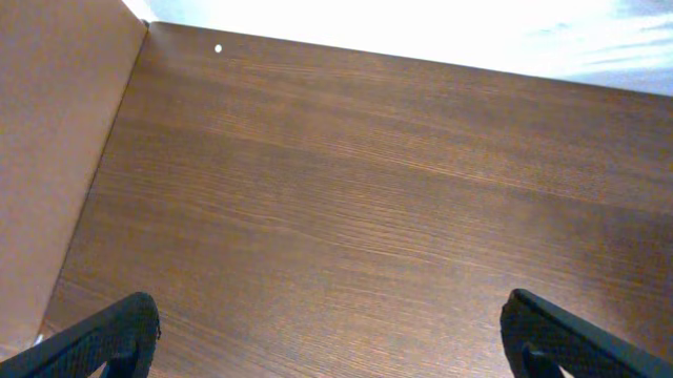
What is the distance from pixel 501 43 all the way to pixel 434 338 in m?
0.334

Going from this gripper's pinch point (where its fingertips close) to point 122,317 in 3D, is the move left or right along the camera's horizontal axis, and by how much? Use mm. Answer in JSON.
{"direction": "left", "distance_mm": 49}

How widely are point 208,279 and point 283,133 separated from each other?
7.62 inches

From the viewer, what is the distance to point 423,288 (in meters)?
0.375

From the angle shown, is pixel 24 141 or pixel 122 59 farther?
pixel 122 59

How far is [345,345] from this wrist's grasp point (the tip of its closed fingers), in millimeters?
303

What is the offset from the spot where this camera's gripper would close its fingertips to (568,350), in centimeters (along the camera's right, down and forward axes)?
(4.9, 0.0, -2.5)

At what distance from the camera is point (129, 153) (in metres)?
0.430

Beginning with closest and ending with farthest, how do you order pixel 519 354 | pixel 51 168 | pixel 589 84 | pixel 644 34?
pixel 519 354 → pixel 644 34 → pixel 51 168 → pixel 589 84

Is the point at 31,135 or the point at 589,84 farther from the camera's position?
the point at 589,84

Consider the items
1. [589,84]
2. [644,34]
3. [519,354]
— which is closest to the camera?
[519,354]

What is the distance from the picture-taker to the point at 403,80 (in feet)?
1.418

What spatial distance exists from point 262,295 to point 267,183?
0.130 meters

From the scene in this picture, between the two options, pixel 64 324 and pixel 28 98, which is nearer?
pixel 28 98

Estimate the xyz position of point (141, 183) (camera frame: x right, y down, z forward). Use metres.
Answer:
(-0.242, -0.008, 0.420)

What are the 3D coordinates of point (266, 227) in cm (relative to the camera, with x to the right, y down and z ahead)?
(-8.3, 4.4, 40.0)

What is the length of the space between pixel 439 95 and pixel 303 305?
0.300 m

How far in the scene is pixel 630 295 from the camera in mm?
363

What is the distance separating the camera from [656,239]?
374 millimetres

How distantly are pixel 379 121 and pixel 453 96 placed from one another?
9.9 centimetres

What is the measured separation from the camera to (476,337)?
0.361 m

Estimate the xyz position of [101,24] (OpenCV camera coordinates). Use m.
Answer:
(-0.279, -0.196, 0.400)

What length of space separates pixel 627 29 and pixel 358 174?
11.95 inches

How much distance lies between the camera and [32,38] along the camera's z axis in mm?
327

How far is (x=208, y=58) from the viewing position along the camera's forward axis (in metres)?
0.455

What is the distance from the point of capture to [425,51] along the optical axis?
42.3 centimetres

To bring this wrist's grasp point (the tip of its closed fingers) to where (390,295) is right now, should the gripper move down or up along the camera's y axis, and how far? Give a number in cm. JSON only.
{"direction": "down", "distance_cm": 8.3}
